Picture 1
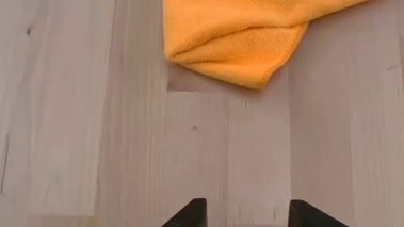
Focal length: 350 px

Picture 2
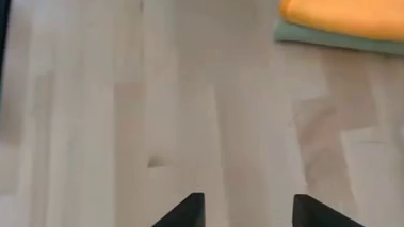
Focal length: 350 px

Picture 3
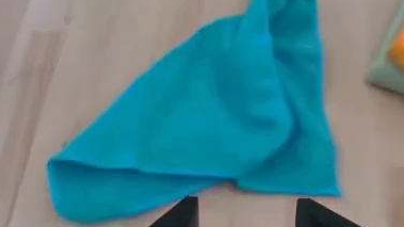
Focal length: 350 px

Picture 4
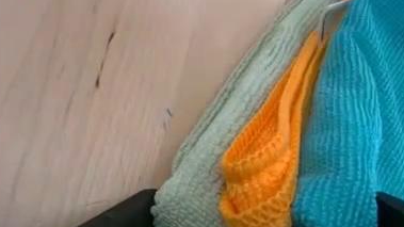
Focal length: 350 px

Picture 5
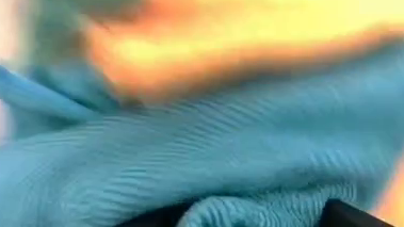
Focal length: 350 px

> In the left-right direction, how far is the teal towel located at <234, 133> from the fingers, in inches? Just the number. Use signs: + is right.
-0.3
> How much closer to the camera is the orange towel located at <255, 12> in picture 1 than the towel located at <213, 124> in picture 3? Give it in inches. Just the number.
2.0
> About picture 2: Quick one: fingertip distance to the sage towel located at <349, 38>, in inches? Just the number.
14.8
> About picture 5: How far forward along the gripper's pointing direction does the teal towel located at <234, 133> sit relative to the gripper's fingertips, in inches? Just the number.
0.3
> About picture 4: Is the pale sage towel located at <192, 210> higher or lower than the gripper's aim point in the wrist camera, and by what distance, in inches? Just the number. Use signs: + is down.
-0.3
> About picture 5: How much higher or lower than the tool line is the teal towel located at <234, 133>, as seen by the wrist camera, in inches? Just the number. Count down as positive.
-0.9
